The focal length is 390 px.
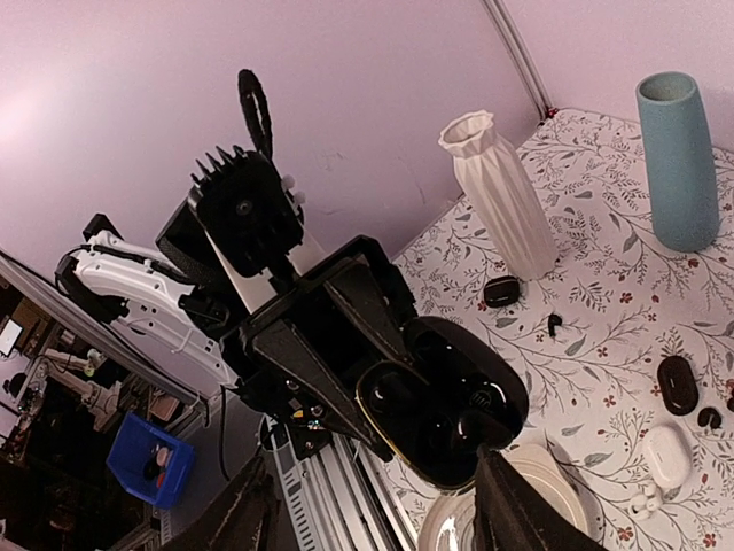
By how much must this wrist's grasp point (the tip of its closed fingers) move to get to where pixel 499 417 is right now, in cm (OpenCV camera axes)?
(3.7, -1.0, 1.2)

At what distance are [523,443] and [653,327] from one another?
0.204m

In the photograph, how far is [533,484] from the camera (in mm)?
341

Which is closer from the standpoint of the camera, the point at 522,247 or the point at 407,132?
the point at 522,247

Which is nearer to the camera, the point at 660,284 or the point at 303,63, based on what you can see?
the point at 660,284

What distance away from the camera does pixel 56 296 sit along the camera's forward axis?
0.578m

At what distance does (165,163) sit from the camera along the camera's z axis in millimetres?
579

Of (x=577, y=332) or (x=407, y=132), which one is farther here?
(x=407, y=132)

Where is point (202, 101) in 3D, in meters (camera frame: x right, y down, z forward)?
(-0.272, -0.281, 0.560)

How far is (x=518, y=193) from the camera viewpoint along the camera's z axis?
431 mm

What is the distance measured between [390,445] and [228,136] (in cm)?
61.1

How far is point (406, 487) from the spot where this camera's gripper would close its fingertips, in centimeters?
40.8

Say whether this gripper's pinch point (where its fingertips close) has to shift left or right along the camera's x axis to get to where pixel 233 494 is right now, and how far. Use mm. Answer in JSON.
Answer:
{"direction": "left", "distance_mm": 31}

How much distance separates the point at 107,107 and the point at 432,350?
0.652 metres

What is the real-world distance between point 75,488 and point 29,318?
1.583m

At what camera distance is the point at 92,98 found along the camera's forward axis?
1.580ft

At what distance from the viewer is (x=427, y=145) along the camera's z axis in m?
0.738

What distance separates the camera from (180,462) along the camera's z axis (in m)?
0.675

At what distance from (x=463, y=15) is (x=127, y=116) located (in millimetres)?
642

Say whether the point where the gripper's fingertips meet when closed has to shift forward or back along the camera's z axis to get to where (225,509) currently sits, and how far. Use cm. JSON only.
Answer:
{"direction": "back", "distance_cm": 2.8}

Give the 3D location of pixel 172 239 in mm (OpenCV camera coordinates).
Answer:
(-124, -21, 226)

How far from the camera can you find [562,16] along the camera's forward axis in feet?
1.732

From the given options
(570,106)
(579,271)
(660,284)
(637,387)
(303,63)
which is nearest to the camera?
(637,387)

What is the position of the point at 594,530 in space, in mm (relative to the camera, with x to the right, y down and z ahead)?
(221, 252, 280)

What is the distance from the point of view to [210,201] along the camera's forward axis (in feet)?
0.455

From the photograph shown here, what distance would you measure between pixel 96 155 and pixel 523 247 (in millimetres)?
676

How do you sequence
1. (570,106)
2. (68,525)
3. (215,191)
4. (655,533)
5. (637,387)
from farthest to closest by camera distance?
(68,525) → (570,106) → (637,387) → (655,533) → (215,191)
